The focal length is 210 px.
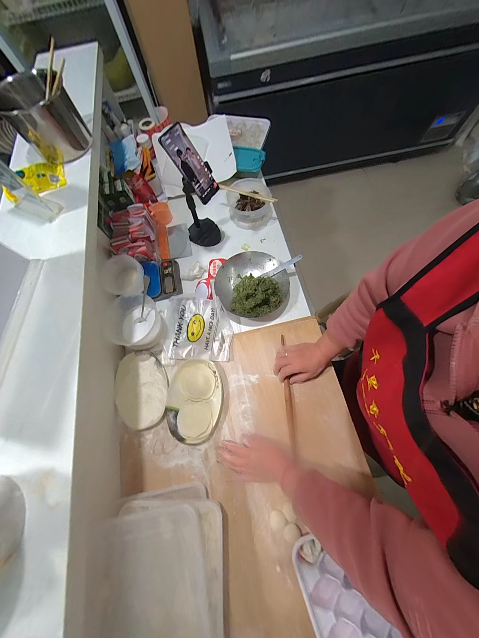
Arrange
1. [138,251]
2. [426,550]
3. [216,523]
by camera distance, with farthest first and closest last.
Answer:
1. [138,251]
2. [216,523]
3. [426,550]

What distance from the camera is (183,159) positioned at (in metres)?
0.498

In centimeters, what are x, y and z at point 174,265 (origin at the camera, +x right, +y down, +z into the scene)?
(-22.3, -18.5, 71.1)

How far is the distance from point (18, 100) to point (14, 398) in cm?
60.9

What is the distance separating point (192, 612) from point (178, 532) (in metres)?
0.112

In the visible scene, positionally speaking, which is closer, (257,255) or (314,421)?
(314,421)

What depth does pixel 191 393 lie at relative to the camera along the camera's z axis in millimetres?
540

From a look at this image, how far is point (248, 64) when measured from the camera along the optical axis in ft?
3.674

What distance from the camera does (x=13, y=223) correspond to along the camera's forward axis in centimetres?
44.7

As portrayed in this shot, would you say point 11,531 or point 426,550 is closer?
point 426,550

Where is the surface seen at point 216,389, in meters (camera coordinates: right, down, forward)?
(-0.060, 0.183, 0.540)

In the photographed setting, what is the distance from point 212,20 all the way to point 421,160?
74.37 inches

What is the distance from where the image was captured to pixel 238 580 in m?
0.429

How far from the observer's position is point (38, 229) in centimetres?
43.6

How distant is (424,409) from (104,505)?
57.3 cm

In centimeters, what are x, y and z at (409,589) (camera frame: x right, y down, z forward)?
(18.0, 28.7, 22.0)

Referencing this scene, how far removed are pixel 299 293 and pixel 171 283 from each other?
41.1cm

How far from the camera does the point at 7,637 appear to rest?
239 millimetres

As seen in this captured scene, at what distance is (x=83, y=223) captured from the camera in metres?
0.435

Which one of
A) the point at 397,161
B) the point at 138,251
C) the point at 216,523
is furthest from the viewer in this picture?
the point at 397,161

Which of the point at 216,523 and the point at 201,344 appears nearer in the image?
the point at 216,523

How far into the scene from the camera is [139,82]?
126.0 cm

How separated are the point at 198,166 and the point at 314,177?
182.0cm
